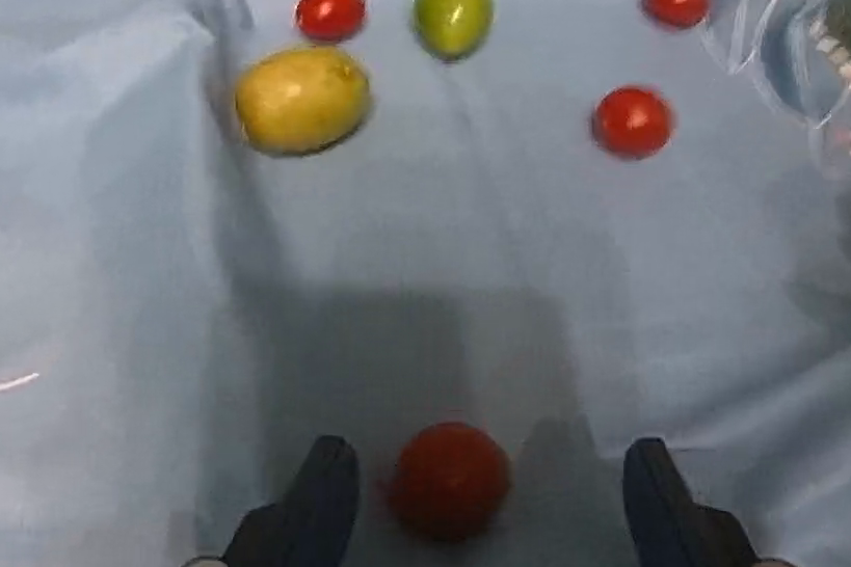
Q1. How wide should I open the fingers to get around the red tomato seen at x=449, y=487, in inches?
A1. 1.0

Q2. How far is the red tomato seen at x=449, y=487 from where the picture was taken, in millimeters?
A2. 135

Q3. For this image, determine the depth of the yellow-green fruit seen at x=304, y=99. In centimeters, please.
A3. 18.8

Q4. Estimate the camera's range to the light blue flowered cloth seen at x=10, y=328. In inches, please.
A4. 5.9

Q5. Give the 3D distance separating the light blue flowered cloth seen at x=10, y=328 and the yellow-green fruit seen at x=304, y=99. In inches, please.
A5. 4.6

